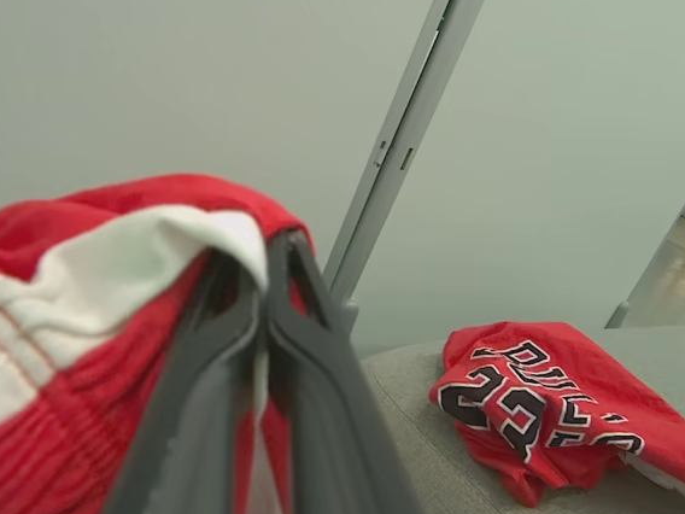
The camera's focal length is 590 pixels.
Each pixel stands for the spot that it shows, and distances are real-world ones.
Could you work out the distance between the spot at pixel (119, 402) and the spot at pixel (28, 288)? 1.9 centimetres
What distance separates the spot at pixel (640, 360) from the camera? 81.4 centimetres
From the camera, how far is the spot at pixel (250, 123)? 66.1 centimetres
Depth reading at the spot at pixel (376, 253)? 92.1 centimetres
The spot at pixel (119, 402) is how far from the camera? 7.4 centimetres
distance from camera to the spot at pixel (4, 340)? 6.9 centimetres
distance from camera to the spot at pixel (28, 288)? 7.2 centimetres
